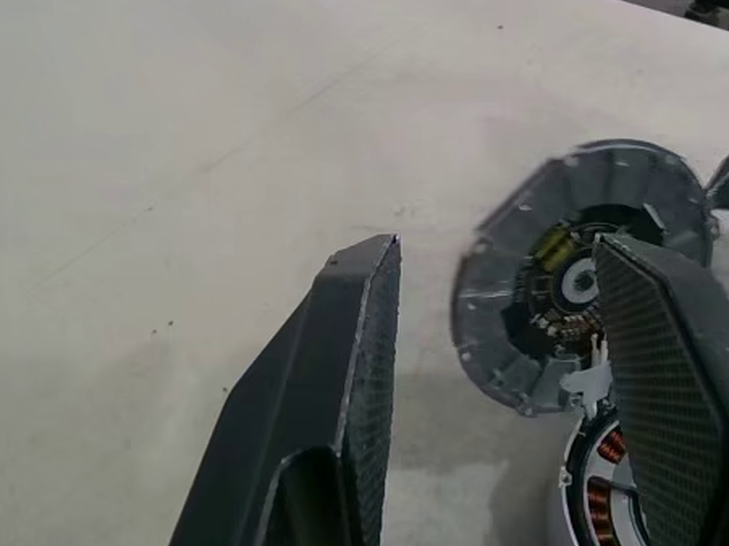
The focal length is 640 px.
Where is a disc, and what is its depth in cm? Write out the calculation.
Location: (526, 310)
Edges: (467, 372), (680, 158)
Apparent size = √((680 − 467)² + (372 − 158)²) = 302 px
Actual size ≈ 8.8 cm
Depth = focal length × actual size ÷ apparent size = 640 × 8.8 ÷ 302 = 18.6 cm
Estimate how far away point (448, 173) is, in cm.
34.5
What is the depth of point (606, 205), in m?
0.165
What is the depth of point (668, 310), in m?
0.074
